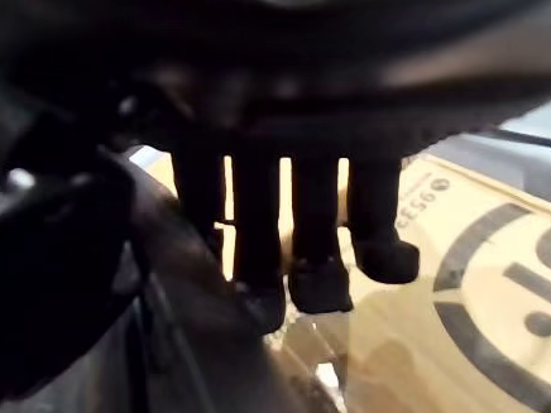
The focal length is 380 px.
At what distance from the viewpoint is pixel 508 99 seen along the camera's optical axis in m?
0.063

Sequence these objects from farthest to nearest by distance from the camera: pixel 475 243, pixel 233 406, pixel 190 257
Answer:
pixel 475 243 → pixel 190 257 → pixel 233 406

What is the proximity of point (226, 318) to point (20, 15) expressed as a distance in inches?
1.98

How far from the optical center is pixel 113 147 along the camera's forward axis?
2.47 inches

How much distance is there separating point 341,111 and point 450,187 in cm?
14.0

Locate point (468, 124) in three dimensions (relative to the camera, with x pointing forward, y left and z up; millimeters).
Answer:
(68, -34, 14)

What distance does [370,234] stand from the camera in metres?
0.111

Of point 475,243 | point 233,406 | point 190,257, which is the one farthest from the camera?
point 475,243

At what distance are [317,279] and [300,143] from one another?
0.050 meters

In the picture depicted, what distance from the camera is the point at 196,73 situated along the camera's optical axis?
5.5cm

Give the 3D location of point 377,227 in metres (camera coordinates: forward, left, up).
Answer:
(0.110, -0.030, -0.007)

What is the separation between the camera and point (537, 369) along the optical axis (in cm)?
12.6

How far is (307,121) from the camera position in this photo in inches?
2.55

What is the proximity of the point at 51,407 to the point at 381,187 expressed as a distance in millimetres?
89

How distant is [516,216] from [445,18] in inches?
5.62

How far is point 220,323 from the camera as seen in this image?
0.196ft

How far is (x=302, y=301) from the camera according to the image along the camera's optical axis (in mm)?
108

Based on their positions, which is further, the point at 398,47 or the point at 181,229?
the point at 181,229

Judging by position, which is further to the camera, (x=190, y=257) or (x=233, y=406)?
(x=190, y=257)

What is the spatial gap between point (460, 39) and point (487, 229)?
0.437 ft

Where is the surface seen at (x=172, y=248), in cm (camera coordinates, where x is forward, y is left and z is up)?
(6.8, 1.9, -0.8)

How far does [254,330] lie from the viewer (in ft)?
0.213
